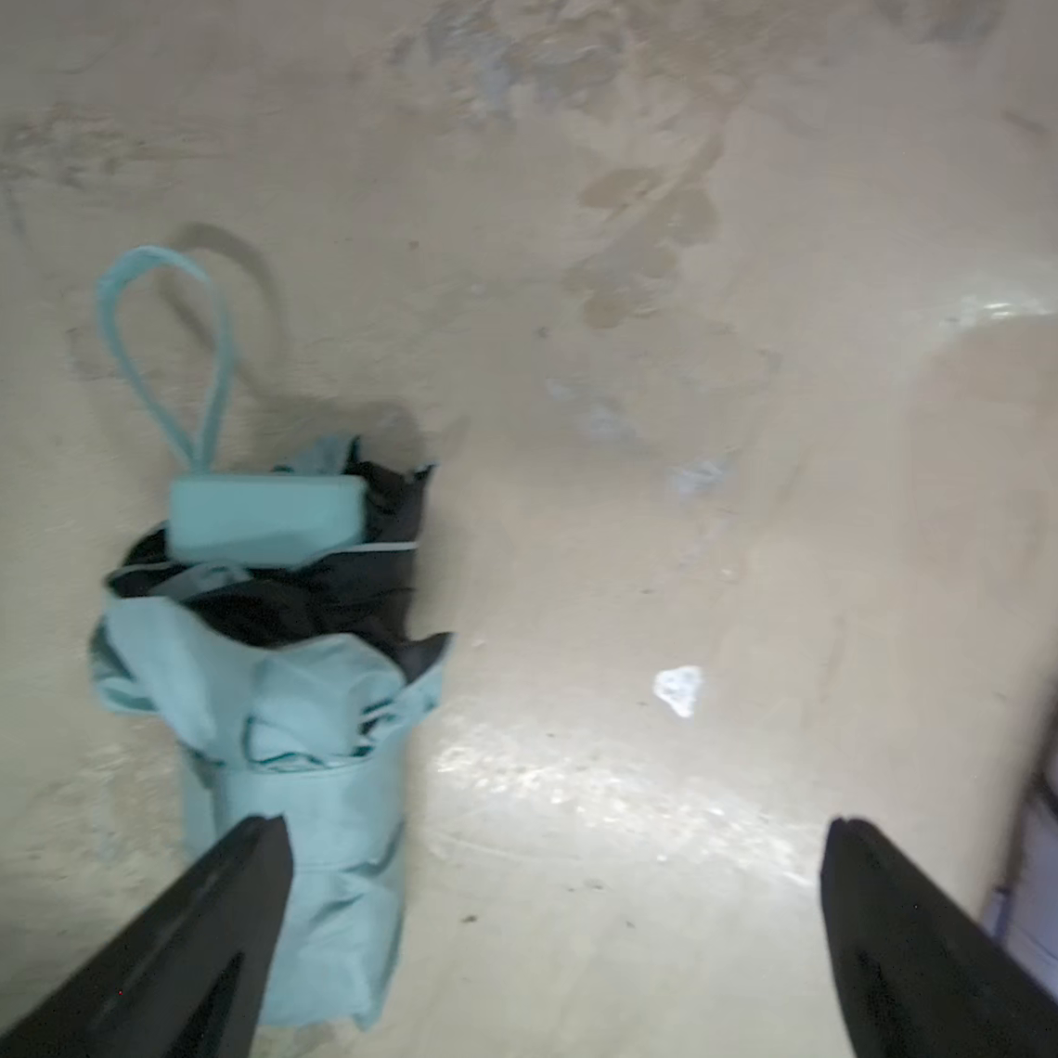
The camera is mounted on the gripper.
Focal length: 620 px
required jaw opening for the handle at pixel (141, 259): 39 mm
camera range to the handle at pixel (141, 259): 204 mm
